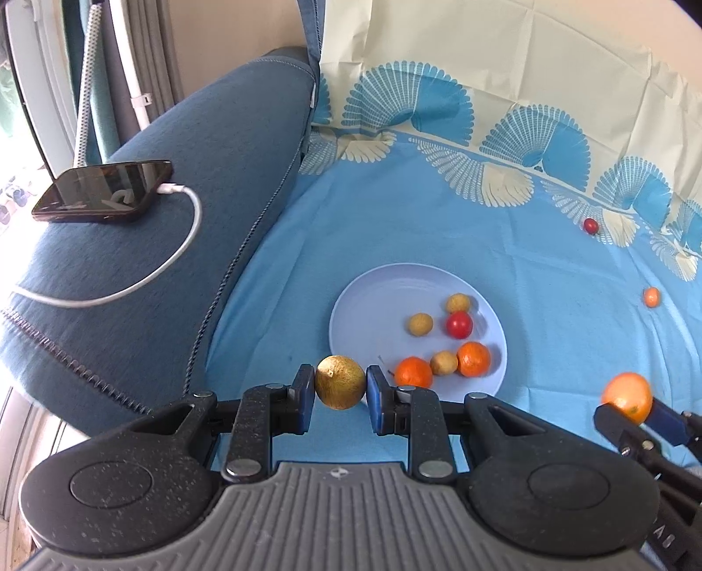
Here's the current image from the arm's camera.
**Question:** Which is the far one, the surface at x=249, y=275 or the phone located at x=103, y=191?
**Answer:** the surface at x=249, y=275

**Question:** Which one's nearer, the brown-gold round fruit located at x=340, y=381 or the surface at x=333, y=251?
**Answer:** the brown-gold round fruit located at x=340, y=381

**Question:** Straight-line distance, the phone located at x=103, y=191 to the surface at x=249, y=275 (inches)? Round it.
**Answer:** 8 in

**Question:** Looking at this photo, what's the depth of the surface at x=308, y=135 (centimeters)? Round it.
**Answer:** 58 cm

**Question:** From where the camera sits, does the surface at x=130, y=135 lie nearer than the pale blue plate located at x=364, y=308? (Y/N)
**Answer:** N

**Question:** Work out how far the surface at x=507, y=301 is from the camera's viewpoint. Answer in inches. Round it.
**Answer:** 16 in

